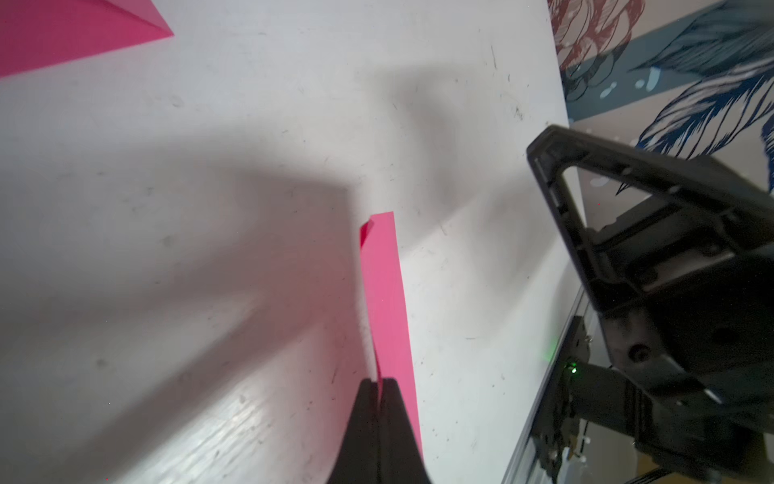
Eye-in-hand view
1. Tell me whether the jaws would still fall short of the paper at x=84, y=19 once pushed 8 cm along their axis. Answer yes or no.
No.
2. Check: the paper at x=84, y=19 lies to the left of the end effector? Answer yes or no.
Yes.
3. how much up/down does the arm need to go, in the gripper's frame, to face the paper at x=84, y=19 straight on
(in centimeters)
11 cm up.
